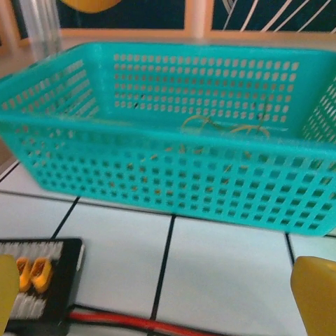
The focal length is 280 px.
> How far is it, along the gripper's heading, from the fingertips to the teal basket seen at [137, 129]? Report lengths in metres. Leave out the unit.
0.10
> gripper has to go right for the red lead seen at [123, 322]? True or false?
False.
> How far is the teal basket seen at [137, 129] displaced sideways from the gripper fingers? Report lengths in metres. Leave out the unit. Use signs: + is right.
-0.01
> Tell me whether the jaws would still fall short of the red lead seen at [123, 322] once pushed 0.07 m along their axis. True or false?
False.
